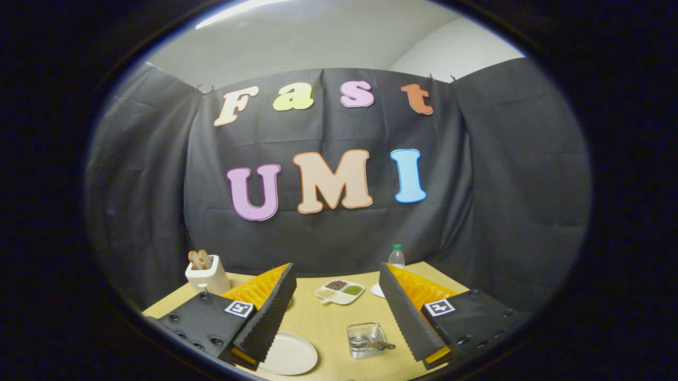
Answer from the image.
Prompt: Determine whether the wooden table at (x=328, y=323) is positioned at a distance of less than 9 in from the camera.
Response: No.

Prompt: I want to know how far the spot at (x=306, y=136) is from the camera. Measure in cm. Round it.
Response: Depth: 78 cm.

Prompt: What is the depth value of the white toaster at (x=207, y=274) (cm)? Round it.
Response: 38 cm, roughly.

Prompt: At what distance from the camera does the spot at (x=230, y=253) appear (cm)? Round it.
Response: Approximately 75 cm.

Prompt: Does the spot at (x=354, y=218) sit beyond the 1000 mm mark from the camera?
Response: No.

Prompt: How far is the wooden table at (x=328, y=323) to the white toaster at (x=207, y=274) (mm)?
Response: Looks like 426 mm.

